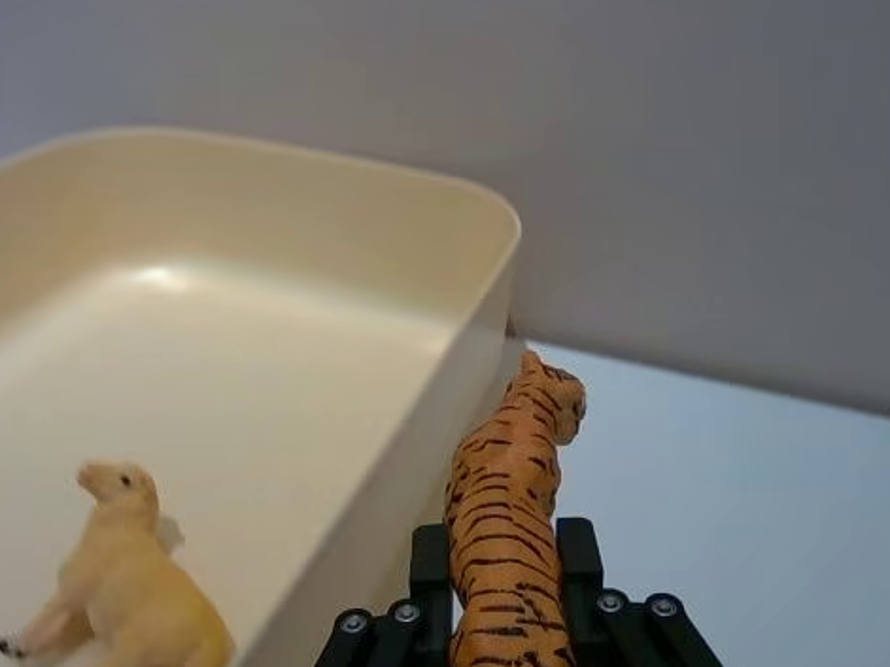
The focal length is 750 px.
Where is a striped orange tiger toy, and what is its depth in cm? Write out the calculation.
Position in the image: (507, 503)
Edge pixels: (444, 523), (554, 528)
Size in the image = √((554 - 444)² + (528 - 523)²) = 110 px
Actual size ≈ 2.3 cm
Distance = focal length · actual size / size in the image = 750 · 2.3 / 110 = 15.7 cm
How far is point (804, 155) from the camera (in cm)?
29.4
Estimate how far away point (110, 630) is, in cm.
22.1
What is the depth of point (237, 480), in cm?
30.3
